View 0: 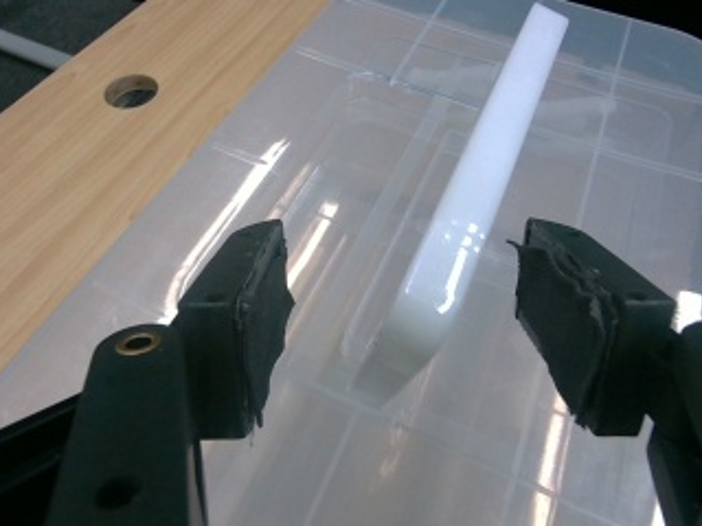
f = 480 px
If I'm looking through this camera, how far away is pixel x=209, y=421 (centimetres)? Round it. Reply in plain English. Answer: Judging by eye, pixel x=209, y=421 is 8 cm from the camera.
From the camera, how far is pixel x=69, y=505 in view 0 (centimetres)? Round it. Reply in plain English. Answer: The camera sees pixel x=69, y=505 in view 0 at a depth of 5 cm.
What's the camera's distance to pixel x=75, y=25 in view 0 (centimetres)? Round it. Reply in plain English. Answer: The image puts pixel x=75, y=25 in view 0 at a depth of 159 cm.
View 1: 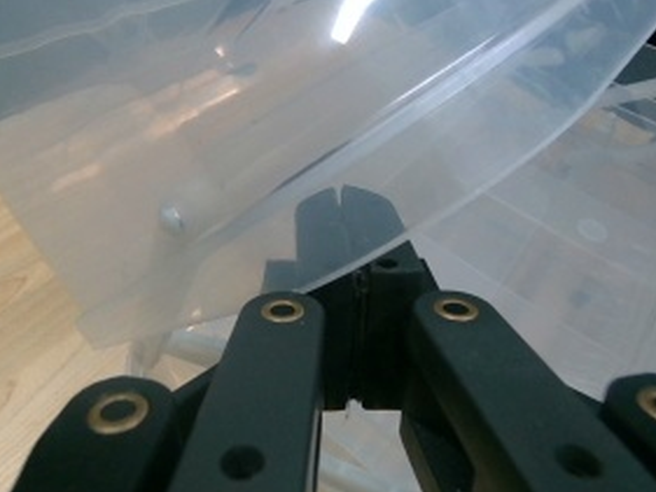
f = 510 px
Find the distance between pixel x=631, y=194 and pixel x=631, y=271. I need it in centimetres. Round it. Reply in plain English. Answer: distance from pixel x=631, y=194 to pixel x=631, y=271 is roughly 9 cm
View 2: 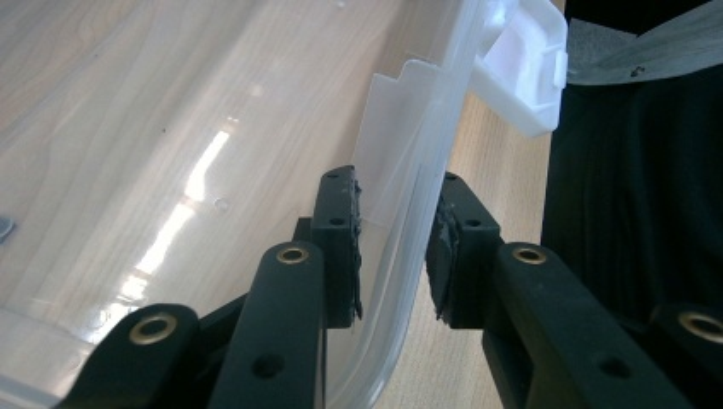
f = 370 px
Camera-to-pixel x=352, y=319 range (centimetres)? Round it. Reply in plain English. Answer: The camera's distance to pixel x=352, y=319 comes out to 9 cm.
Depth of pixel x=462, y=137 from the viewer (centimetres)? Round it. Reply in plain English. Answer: Measured from the camera, pixel x=462, y=137 is 22 cm away.
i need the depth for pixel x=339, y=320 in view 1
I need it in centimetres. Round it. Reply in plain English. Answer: Relative to the camera, pixel x=339, y=320 in view 1 sits at a depth of 9 cm.
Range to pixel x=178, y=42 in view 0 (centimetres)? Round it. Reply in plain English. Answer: Pixel x=178, y=42 in view 0 lies at roughly 50 cm from the camera.
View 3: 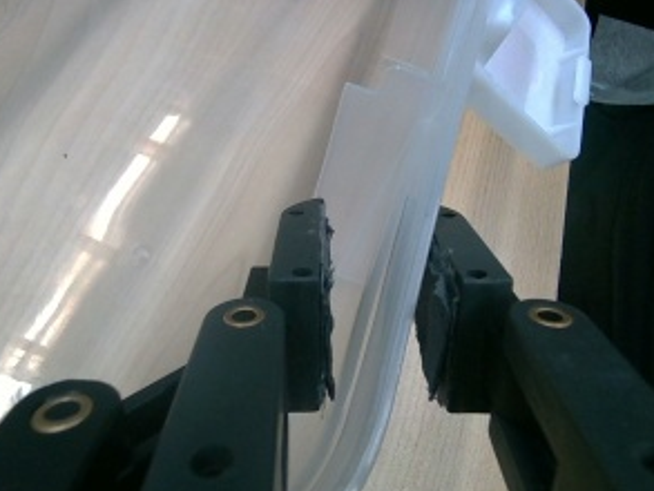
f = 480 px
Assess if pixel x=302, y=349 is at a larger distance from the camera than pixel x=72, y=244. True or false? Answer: false
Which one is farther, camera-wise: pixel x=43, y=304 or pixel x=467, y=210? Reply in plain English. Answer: Seen from the camera, of pixel x=43, y=304 and pixel x=467, y=210 the further one is pixel x=467, y=210.
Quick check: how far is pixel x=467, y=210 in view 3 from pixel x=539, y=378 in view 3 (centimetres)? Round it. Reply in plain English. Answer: The real-world distance between pixel x=467, y=210 in view 3 and pixel x=539, y=378 in view 3 is approximately 15 cm.
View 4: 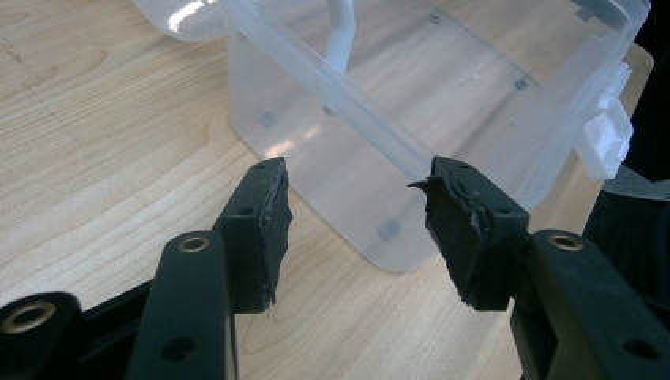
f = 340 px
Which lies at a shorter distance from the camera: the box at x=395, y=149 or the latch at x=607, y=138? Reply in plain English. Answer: In the depth comparison of the box at x=395, y=149 and the latch at x=607, y=138, the closer one is the box.
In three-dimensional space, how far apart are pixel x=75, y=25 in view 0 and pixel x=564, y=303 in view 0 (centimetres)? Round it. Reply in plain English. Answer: From pixel x=75, y=25 in view 0 to pixel x=564, y=303 in view 0 it is 194 cm.
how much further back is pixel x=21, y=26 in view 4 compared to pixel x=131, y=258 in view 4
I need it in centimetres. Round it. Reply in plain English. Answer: From the viewpoint, pixel x=21, y=26 in view 4 is farther than pixel x=131, y=258 in view 4 by approximately 6 cm.
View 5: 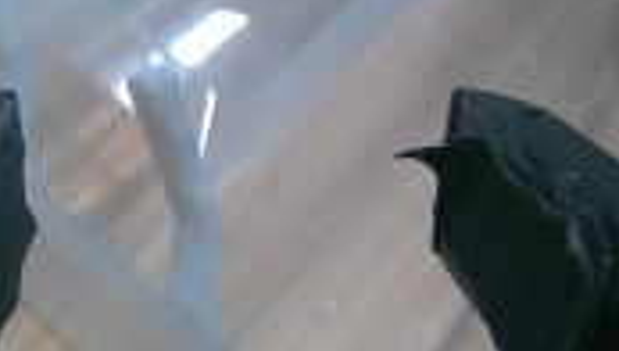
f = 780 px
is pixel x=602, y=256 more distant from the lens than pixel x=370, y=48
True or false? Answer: false
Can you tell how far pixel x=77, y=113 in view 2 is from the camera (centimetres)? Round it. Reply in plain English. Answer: The camera's distance to pixel x=77, y=113 in view 2 comes out to 19 cm.
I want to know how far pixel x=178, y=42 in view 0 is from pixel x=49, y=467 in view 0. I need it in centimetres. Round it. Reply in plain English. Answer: The 3D distance between pixel x=178, y=42 in view 0 and pixel x=49, y=467 in view 0 comes to 52 cm.
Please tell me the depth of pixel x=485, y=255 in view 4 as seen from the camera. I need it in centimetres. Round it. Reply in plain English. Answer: Measured from the camera, pixel x=485, y=255 in view 4 is 8 cm away.
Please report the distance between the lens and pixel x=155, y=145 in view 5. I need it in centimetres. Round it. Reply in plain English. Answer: The camera depth at pixel x=155, y=145 in view 5 is 15 cm.
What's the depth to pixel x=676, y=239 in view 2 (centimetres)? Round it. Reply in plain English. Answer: The camera sees pixel x=676, y=239 in view 2 at a depth of 19 cm.
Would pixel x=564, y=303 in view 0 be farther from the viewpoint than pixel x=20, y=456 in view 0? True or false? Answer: true
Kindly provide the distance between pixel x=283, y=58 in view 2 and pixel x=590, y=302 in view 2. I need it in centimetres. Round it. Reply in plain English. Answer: The distance separating pixel x=283, y=58 in view 2 and pixel x=590, y=302 in view 2 is roughly 21 cm.
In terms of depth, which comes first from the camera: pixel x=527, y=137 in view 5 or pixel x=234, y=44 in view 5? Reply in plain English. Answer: Between pixel x=527, y=137 in view 5 and pixel x=234, y=44 in view 5, the one more in the foreground is pixel x=527, y=137 in view 5.
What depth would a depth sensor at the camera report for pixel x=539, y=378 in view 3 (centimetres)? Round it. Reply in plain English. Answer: Relative to the camera, pixel x=539, y=378 in view 3 sits at a depth of 6 cm.
